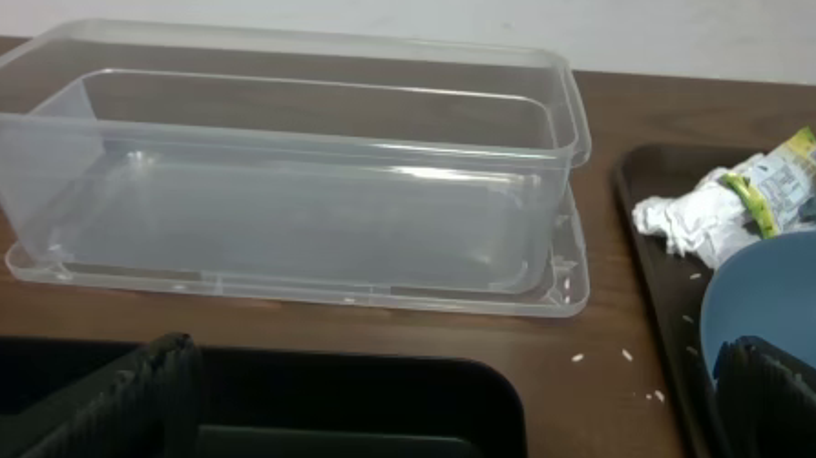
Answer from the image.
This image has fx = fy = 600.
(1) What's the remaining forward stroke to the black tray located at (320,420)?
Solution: around 108 mm
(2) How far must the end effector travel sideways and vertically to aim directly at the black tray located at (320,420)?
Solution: left 59 mm; down 140 mm
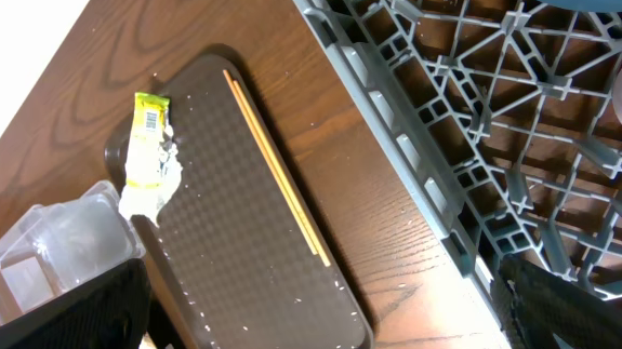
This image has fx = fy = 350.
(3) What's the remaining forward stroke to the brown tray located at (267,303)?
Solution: around 273 mm
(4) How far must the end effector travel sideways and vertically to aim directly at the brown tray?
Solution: left 66 mm; down 297 mm
